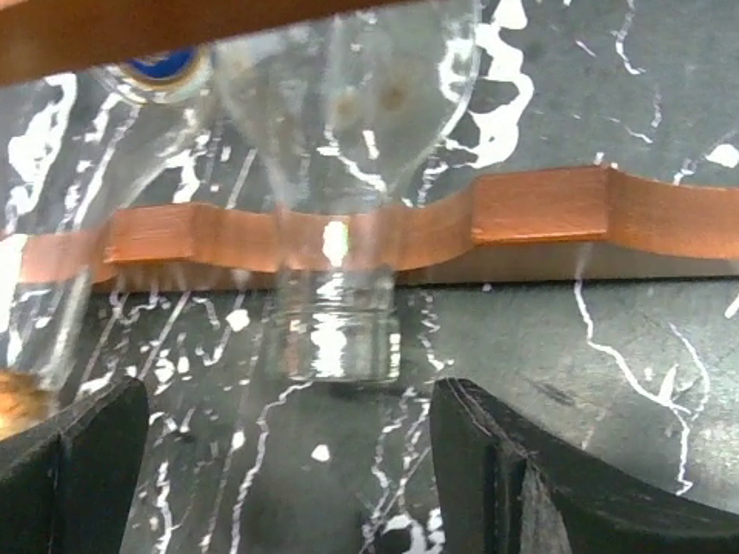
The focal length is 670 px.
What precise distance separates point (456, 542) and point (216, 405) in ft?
0.32

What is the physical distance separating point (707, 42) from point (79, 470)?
0.17 meters

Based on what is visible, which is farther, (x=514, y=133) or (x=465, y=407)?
(x=514, y=133)

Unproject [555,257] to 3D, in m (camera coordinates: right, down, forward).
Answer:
(0.040, -0.004, 0.147)

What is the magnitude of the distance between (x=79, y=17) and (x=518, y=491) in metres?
0.08

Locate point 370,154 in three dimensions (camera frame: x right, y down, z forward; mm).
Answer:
(0, -27, 153)

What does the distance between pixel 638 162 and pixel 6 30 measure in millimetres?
147

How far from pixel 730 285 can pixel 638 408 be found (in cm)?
3.5

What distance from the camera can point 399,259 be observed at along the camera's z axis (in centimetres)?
16.1

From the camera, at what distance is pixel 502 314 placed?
17.5 cm

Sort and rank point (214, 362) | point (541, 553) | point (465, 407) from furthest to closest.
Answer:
point (214, 362) → point (465, 407) → point (541, 553)

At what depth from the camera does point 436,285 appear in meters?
0.18

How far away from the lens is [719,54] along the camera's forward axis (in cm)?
17.4

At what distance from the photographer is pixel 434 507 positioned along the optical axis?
0.552 feet

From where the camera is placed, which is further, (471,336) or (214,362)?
(214,362)

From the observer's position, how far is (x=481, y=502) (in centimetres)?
10.7

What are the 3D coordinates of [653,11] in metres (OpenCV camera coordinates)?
(0.074, -0.069, 0.183)

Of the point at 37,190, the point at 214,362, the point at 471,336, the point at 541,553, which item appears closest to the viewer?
the point at 541,553

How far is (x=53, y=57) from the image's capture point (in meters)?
0.08

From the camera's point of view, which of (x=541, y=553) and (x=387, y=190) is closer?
(x=541, y=553)

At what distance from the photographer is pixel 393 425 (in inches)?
6.97

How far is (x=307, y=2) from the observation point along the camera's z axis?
0.07 m
